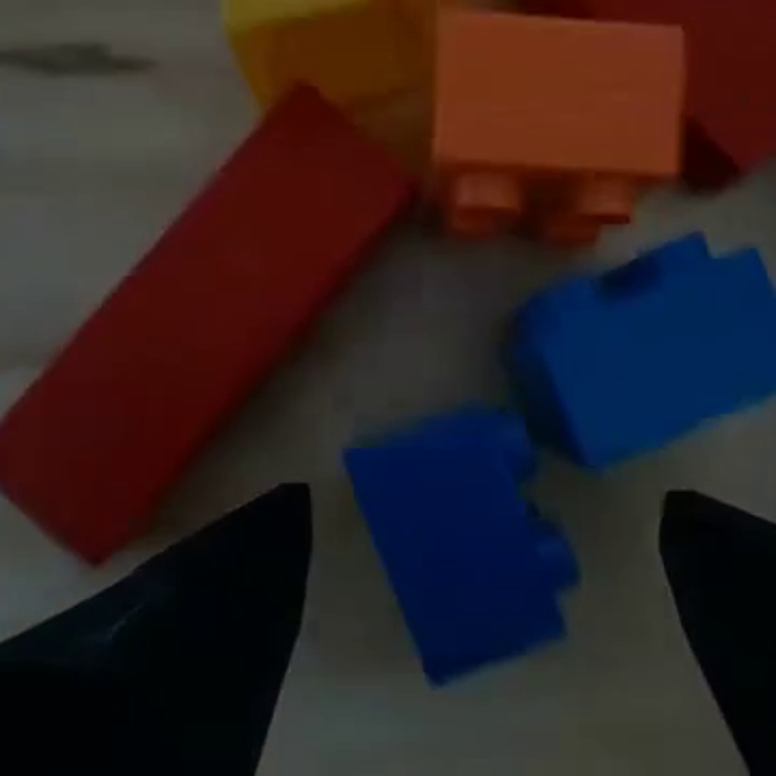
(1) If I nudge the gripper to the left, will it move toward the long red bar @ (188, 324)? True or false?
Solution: True.
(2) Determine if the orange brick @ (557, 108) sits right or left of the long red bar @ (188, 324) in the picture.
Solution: right
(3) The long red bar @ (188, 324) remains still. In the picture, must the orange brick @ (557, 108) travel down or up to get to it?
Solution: down
